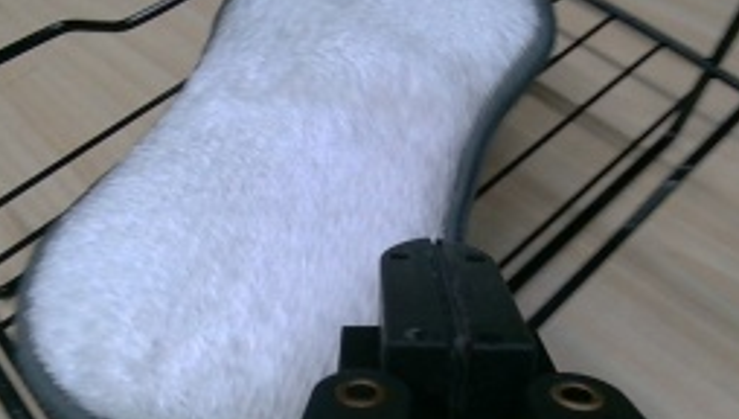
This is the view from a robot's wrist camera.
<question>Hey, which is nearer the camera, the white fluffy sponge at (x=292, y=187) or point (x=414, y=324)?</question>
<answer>The nearer one is point (x=414, y=324).</answer>
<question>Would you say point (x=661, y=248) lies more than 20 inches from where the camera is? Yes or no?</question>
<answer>No.</answer>
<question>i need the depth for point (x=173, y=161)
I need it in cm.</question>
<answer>Maybe 14.4 centimeters.</answer>
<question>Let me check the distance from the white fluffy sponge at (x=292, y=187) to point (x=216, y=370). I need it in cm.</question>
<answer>Approximately 4.8 centimeters.</answer>
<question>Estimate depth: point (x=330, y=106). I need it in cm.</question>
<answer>Roughly 15.1 centimeters.</answer>
